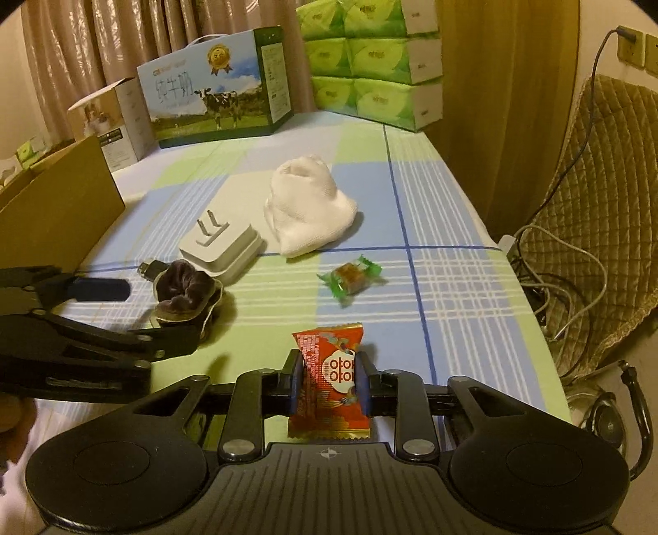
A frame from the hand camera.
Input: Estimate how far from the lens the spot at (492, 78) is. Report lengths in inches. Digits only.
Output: 19.3
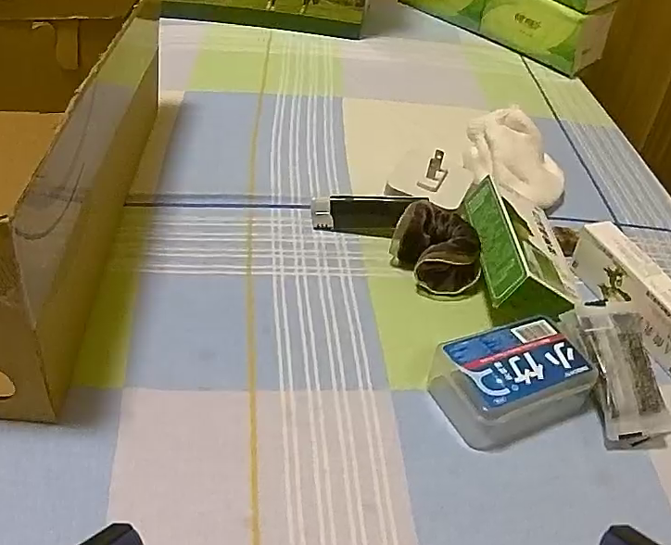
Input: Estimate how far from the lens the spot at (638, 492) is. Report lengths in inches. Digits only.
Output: 13.4
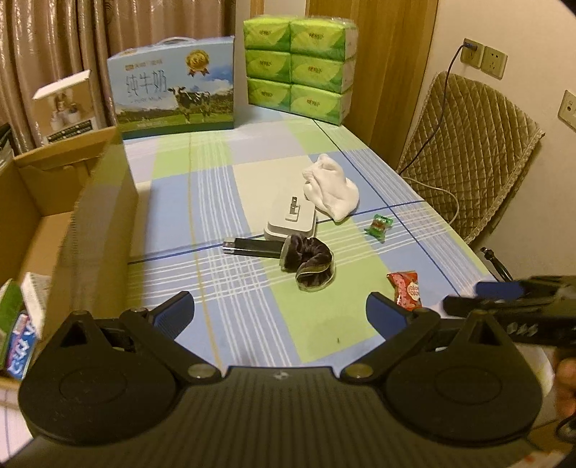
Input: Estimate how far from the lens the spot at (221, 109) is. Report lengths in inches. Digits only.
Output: 20.9
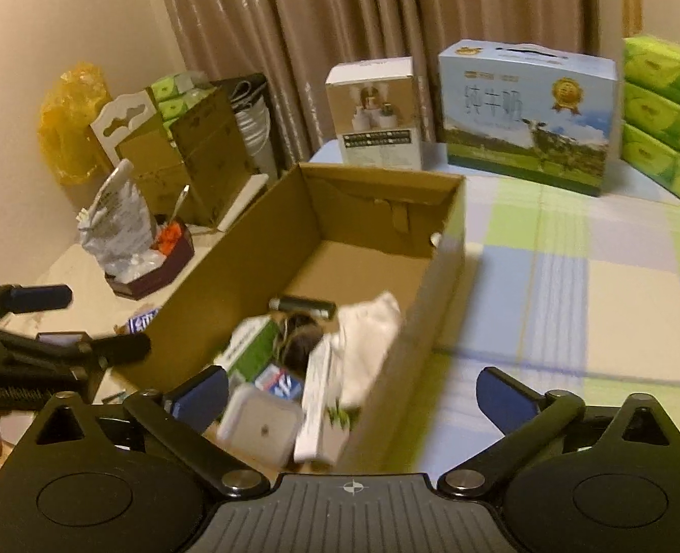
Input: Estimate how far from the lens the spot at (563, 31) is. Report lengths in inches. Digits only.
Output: 39.0
